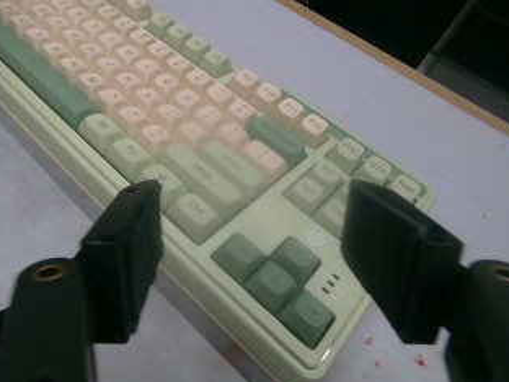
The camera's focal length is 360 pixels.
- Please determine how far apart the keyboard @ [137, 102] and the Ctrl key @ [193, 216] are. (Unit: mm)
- That's roughly 88 millimeters.
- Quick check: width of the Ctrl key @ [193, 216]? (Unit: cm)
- It measures about 2.2 centimeters.
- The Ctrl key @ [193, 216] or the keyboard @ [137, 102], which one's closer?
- The Ctrl key, I think.
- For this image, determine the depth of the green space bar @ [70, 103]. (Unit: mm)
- The depth is 193 millimeters.
